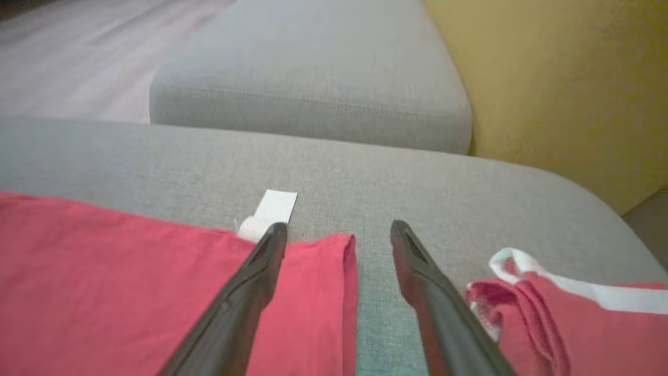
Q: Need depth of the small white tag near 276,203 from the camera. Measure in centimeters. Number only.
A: 20.1
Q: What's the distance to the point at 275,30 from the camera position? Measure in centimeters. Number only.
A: 46.6
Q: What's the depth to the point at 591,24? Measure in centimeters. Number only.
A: 26.2
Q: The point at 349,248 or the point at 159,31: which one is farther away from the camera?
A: point at 159,31
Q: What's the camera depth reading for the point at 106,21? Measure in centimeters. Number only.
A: 141.4
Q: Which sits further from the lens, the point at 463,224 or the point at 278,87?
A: point at 278,87
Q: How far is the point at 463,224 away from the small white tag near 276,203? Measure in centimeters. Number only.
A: 15.2
